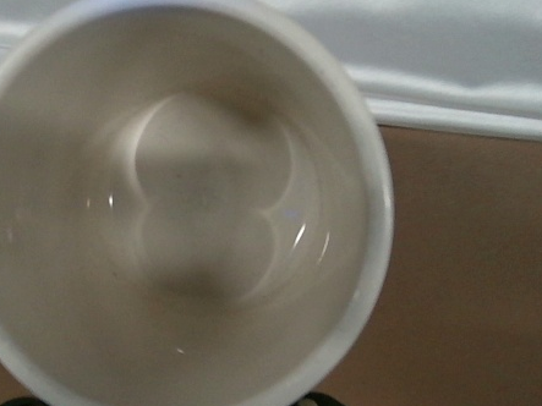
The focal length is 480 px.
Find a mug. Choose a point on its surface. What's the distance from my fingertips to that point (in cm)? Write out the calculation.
Where the fingertips would meet: pixel (178, 362), depth ≈ 16.4 cm
Mug: pixel (169, 207), depth ≈ 18.4 cm
Forward = object depth − fingertip depth = 18.4 − 16.4 = 2.0 cm
Right of the fingertips ≈ -0.5 cm
Down from the fingertips ≈ -5.3 cm
Straight-line distance = √(forward² + right² + down²) = √(2.0² + (-0.5)² + (-5.3)²) = 5.7 cm
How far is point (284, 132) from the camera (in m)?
0.172
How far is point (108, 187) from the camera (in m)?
0.179
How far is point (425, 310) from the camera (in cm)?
23.9
